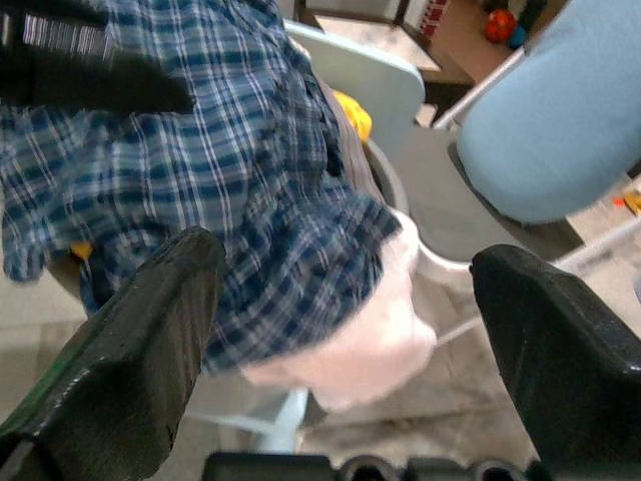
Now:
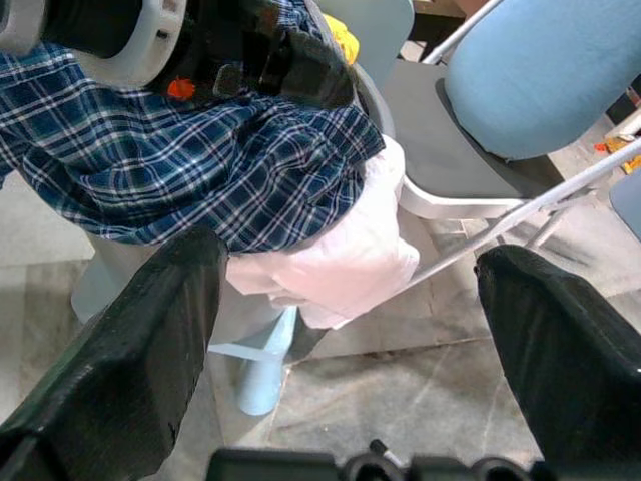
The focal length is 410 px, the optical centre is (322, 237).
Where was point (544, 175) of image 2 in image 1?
[562, 237]
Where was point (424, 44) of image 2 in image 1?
[435, 108]
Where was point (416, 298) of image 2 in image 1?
[434, 360]
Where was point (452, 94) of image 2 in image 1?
[464, 158]
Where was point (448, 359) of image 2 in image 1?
[470, 428]
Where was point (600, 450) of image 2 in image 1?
on the gripper
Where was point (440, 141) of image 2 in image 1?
[454, 205]
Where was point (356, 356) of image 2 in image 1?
[372, 424]
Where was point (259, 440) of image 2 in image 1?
out of view
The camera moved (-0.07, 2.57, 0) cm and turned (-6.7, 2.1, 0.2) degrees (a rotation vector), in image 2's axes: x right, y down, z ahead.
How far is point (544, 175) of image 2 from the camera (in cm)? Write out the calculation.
Match in image 1: (562, 237)
Lens distortion: small
With the camera's turn undone = (562, 237) rotated by (6.7, -2.1, -0.2) degrees = (544, 189)
Shift in y = 189 - 175 = 14 px
Pixels from centre = 189 - 237 = -48 px
Depth = (focal length × move down - pixels from centre × move ahead) / shift = (410 × 2.57 - (-48) × 0) / 14 = (1053.7 - 0) / 14 = 1053.7 / 14 = 75.3 cm
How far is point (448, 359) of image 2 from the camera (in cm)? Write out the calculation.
Match in image 1: (470, 428)
Lens distortion: small
With the camera's turn undone = (470, 428) rotated by (6.7, -2.1, -0.2) degrees = (448, 370)
Shift in y = 370 - 359 = 11 px
Pixels from centre = 370 - 237 = 133 px
Depth = (focal length × move down - pixels from centre × move ahead) / shift = (410 × 2.57 - 133 × 0) / 11 = (1053.7 - 0) / 11 = 1053.7 / 11 = 95.8 cm
